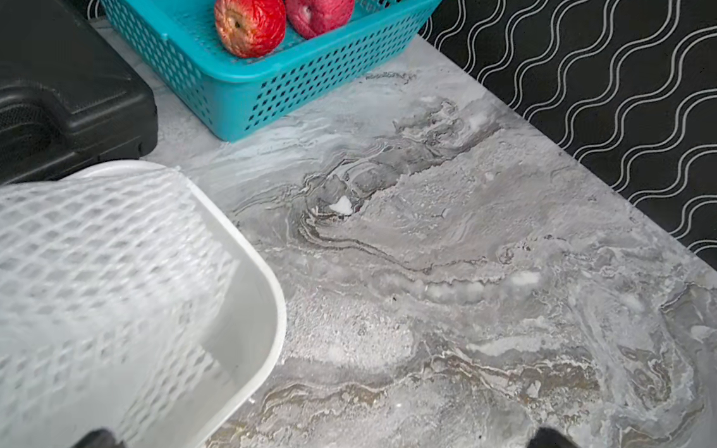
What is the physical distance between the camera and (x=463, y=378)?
1.075ft

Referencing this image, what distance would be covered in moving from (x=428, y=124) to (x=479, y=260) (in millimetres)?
165

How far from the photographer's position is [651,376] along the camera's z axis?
38.5 cm

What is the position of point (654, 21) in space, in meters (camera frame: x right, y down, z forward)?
(0.306, -0.198, 0.465)

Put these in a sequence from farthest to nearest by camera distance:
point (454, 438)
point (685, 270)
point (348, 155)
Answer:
point (685, 270) > point (348, 155) > point (454, 438)

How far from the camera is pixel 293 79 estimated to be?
36.0 centimetres

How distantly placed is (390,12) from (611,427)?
36.4cm

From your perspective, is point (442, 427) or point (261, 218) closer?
point (442, 427)

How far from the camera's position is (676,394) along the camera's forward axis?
383 millimetres

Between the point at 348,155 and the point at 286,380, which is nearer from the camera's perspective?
the point at 286,380

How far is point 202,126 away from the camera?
381 millimetres

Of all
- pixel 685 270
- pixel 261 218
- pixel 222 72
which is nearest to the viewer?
pixel 222 72

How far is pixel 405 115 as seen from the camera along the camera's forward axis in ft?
1.579

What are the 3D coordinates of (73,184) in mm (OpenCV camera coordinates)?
(-161, -21, 226)

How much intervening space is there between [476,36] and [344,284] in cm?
42.4

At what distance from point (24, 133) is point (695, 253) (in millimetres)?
700

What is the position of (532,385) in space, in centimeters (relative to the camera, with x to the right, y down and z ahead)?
(13.3, 11.7, 34.4)

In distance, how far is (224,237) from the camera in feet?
0.836

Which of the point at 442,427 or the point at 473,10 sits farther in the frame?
the point at 473,10

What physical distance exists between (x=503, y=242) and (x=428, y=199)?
8.1 cm

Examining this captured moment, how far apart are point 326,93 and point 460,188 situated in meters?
0.168

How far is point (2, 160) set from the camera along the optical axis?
0.873 ft

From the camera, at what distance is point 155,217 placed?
0.241 m
